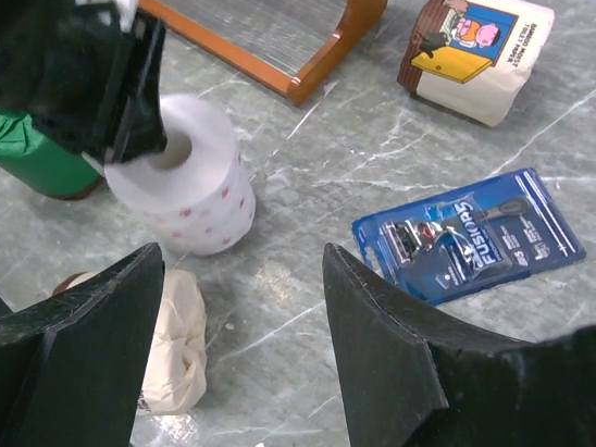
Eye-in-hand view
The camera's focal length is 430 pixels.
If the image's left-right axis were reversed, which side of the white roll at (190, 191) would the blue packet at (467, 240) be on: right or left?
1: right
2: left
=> 2: left
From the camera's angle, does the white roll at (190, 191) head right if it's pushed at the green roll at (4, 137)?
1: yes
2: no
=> 2: no
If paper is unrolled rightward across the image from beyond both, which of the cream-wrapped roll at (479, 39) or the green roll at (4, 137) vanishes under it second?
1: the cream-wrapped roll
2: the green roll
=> 1: the cream-wrapped roll
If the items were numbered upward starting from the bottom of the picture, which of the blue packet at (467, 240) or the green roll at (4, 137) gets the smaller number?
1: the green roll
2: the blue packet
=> 2: the blue packet
